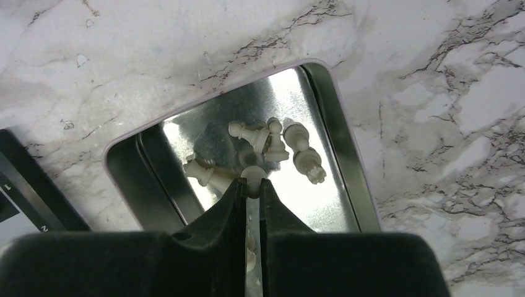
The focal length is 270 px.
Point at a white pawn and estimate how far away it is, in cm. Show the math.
Location: (255, 137)
Opposite edges: (228, 126), (265, 142)
Apparent span = sqrt((265 - 228)^2 + (142 - 126)^2) = 40 px
Actual span ≈ 2.6 cm
Depth = focal length * actual span / apparent span = 270 * 2.6 / 40 = 17.6 cm
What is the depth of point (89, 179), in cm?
17.4
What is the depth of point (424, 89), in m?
0.178
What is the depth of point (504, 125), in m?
0.191
